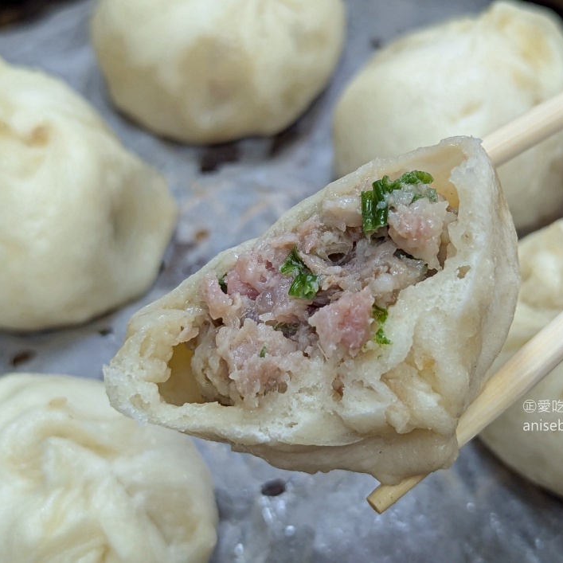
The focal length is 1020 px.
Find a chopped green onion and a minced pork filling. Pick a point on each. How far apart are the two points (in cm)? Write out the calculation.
Chopped green onion: pixel (381, 193), depth ~ 14.1 cm
Minced pork filling: pixel (318, 287), depth ~ 14.1 cm
Offset in the image plane ~ 1.6 cm
Depth offset = 14.1 - 14.1 = 0.0 cm
Total distance = sqrt(offset in the image plane**2 + depth offset**2) = sqrt(1.6**2 + 0.0**2) = 1.6 cm
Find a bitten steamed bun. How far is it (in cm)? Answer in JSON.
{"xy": [340, 322], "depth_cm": 13.5}
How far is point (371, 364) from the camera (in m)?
0.135
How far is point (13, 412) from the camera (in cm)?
18.4
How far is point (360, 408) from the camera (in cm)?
13.4
